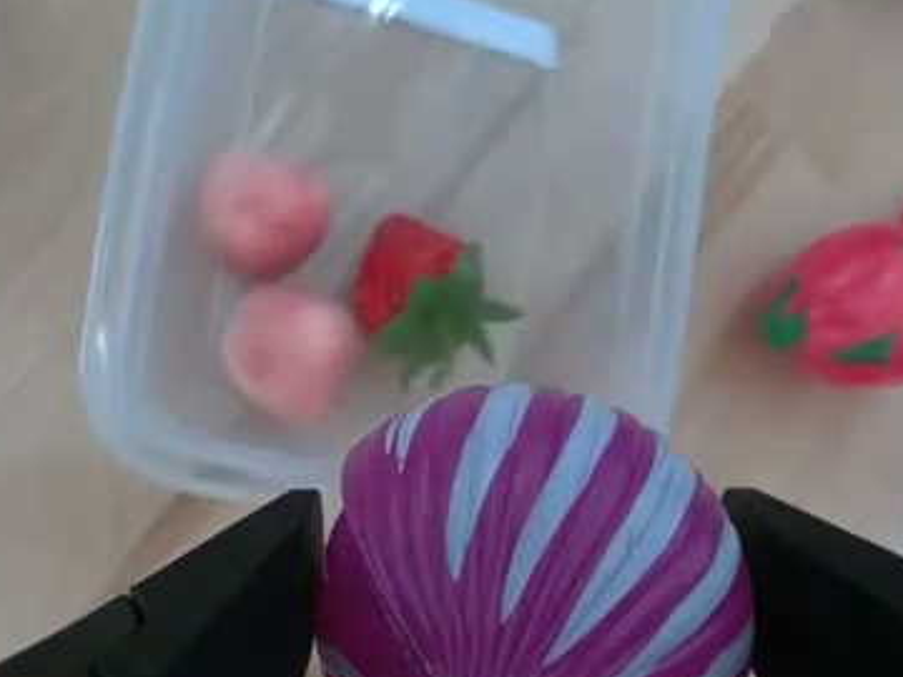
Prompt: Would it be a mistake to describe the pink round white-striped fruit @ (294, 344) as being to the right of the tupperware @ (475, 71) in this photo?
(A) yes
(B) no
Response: (A)

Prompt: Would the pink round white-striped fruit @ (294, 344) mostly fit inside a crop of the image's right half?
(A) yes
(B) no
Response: (B)

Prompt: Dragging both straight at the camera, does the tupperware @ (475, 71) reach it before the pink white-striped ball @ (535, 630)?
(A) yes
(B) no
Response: (B)

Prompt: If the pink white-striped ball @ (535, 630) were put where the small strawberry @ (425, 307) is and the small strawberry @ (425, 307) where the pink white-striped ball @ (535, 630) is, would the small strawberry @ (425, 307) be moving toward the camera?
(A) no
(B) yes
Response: (B)

